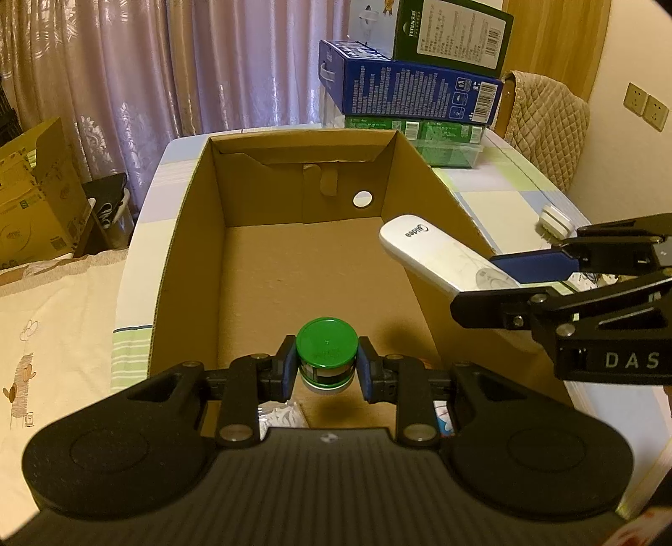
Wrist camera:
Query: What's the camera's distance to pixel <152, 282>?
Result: about 324 mm
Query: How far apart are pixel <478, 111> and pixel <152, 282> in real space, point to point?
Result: about 554 mm
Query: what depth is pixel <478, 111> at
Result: about 448 mm
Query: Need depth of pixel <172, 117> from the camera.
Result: about 1191 mm
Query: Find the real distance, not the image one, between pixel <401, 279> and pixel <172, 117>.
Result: about 1353 mm
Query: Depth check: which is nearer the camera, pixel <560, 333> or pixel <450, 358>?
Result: pixel <560, 333>
